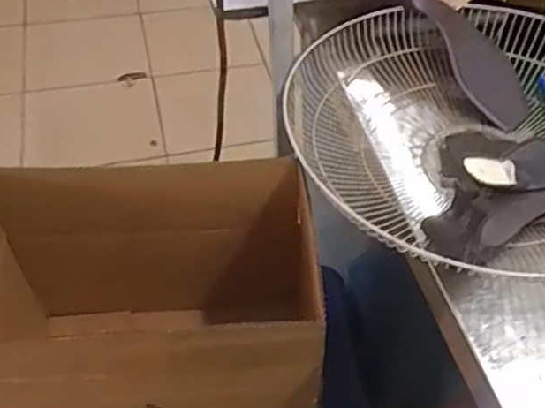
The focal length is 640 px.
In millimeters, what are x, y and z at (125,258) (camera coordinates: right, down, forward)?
(-237, 90, 1071)

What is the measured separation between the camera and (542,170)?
65.2cm

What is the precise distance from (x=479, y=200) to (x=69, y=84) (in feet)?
5.998

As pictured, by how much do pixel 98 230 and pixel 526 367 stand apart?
695 millimetres

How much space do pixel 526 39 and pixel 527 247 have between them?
324 millimetres

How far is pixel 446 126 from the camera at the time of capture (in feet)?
2.387

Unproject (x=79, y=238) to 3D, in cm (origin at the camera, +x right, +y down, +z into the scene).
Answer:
(-29.9, 5.6, 103.4)

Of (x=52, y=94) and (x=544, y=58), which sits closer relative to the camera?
(x=544, y=58)

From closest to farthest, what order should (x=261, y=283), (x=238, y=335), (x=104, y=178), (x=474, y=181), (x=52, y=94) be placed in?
(x=474, y=181) → (x=238, y=335) → (x=104, y=178) → (x=261, y=283) → (x=52, y=94)

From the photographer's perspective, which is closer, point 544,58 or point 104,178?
point 544,58

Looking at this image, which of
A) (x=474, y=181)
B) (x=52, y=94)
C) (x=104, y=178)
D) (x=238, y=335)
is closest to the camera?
(x=474, y=181)

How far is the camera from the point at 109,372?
30.61 inches

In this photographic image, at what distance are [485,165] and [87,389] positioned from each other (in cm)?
54.0

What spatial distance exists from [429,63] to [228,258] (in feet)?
1.516

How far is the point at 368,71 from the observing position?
0.815 metres

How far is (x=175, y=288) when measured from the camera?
44.34 inches

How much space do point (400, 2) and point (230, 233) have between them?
43.9cm

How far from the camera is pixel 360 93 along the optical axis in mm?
832

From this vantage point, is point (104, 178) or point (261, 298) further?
point (261, 298)

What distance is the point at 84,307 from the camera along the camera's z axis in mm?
1161

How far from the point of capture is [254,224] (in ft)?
3.333

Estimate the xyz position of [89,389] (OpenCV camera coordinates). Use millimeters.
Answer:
(-222, 229, 802)

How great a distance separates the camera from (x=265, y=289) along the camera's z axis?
110.8 cm
